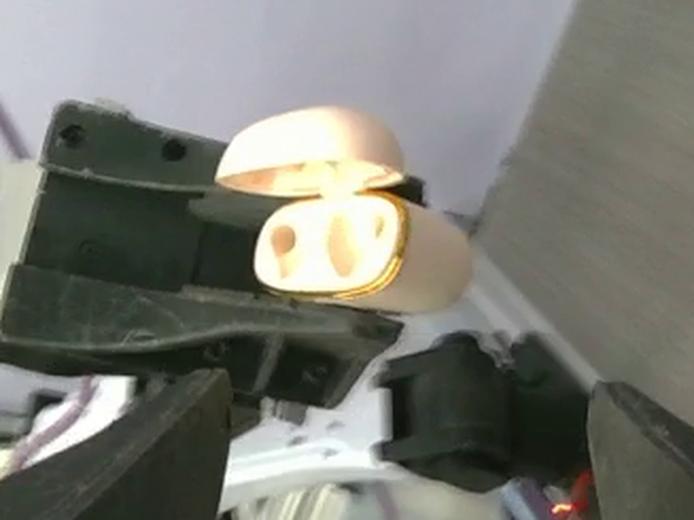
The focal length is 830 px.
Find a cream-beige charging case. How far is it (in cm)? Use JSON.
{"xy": [349, 245], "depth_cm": 17.4}
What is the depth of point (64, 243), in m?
0.248
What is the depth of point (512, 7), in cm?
74.5
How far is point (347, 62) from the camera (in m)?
0.720
